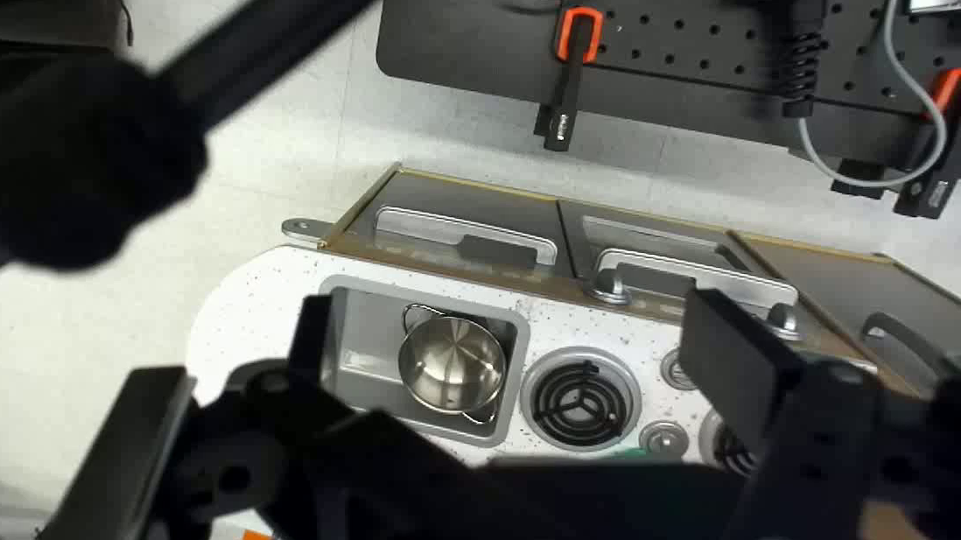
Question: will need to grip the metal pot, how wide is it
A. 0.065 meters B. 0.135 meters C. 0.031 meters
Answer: B

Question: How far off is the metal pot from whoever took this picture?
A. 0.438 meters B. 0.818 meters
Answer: B

